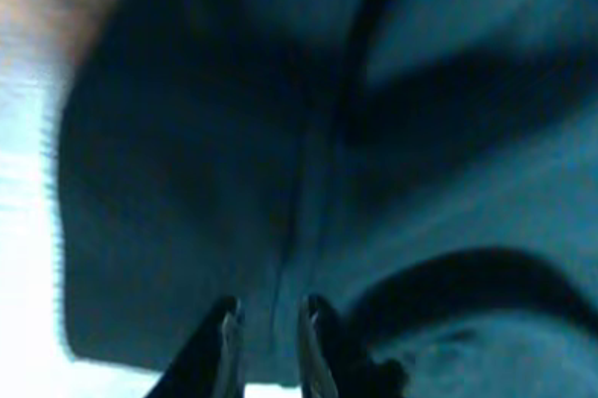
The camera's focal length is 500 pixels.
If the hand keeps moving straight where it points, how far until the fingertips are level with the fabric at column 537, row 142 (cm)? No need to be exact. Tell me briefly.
It's 7 cm.

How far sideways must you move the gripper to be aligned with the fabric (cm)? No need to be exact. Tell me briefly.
It's 8 cm right.

